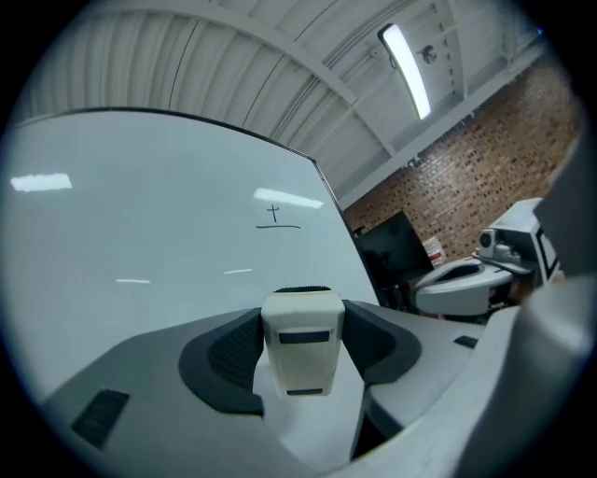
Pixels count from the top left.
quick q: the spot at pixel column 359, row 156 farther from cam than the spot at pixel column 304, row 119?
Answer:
yes
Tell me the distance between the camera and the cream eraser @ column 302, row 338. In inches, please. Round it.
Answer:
3 inches
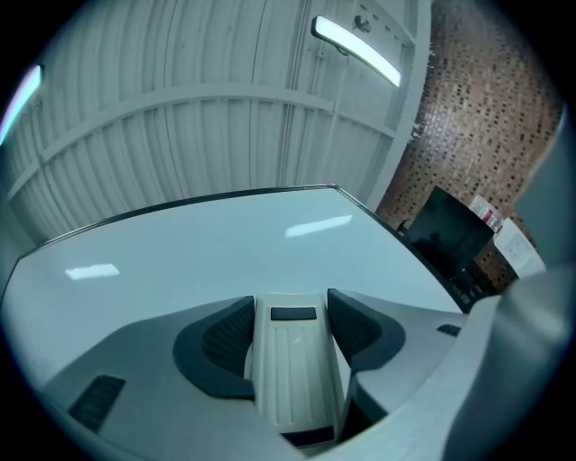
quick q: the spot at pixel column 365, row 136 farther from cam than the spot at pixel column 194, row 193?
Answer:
yes
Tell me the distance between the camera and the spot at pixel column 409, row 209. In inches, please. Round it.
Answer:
61 inches
